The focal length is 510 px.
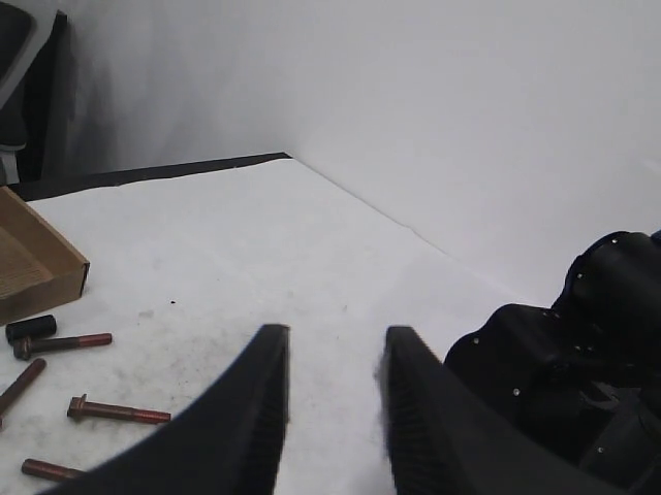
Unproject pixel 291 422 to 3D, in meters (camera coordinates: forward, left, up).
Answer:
(0.448, 0.035, -0.173)

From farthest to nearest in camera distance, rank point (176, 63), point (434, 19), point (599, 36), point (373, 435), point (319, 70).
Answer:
point (176, 63)
point (319, 70)
point (434, 19)
point (599, 36)
point (373, 435)

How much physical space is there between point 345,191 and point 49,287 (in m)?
0.590

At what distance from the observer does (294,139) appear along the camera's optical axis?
3.292ft

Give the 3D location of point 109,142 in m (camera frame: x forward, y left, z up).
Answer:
(1.355, 0.584, 0.219)

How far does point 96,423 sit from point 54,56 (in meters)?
1.303

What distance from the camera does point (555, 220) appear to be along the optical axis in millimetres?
755

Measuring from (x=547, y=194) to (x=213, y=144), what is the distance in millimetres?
706

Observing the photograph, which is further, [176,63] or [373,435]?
[176,63]

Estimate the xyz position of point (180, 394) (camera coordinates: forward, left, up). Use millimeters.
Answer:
(434, 128, -143)

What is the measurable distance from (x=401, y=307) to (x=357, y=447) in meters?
0.245

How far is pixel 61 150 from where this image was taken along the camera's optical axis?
1513 millimetres

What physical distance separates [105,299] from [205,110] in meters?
0.705

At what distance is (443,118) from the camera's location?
2.686 ft

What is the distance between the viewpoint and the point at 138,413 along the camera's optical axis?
1.299 ft

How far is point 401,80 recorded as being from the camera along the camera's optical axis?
0.844 meters

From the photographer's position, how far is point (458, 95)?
31.26 inches

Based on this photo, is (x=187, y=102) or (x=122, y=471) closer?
(x=122, y=471)

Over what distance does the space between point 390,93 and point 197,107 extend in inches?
18.99

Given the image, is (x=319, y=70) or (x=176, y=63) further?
(x=176, y=63)

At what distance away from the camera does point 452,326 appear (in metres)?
0.672

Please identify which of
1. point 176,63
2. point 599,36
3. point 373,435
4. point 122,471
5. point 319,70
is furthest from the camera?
point 176,63

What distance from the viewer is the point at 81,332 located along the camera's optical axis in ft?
1.491
